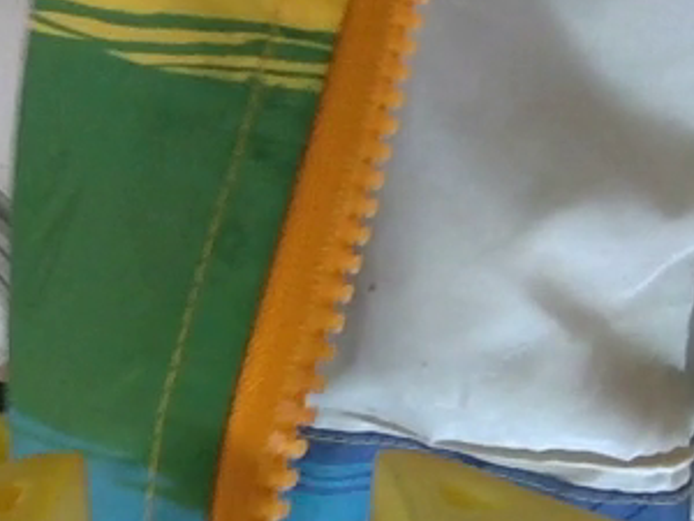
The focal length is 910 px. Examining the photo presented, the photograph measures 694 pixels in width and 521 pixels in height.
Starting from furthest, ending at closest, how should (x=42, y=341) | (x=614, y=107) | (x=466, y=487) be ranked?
1. (x=614, y=107)
2. (x=42, y=341)
3. (x=466, y=487)

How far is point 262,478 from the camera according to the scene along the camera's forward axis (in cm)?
10.0

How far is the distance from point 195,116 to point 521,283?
0.094 m

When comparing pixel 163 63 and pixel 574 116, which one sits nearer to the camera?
pixel 163 63

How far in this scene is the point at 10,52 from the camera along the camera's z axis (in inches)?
15.74

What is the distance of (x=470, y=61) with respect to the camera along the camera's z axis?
0.160 metres

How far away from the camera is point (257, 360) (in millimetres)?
98

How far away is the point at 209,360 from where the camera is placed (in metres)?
0.100

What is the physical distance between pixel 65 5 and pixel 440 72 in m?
0.080

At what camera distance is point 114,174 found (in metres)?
0.100

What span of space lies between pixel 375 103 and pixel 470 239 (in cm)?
8.4

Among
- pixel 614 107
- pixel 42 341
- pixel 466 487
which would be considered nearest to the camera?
pixel 466 487

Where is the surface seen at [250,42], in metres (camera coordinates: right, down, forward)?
(-0.010, -0.023, 0.093)

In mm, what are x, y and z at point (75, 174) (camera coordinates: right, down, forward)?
(-31, -10, 102)

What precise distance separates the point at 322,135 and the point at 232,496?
1.61 inches

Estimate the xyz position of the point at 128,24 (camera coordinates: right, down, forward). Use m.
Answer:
(-0.024, -0.026, 0.097)

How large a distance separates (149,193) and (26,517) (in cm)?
3.8

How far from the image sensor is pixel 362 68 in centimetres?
9.2

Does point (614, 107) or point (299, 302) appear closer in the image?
point (299, 302)

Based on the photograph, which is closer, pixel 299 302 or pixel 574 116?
pixel 299 302

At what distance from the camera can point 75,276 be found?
10.4 cm

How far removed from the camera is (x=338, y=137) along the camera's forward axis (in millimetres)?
93

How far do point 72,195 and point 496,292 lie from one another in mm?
95
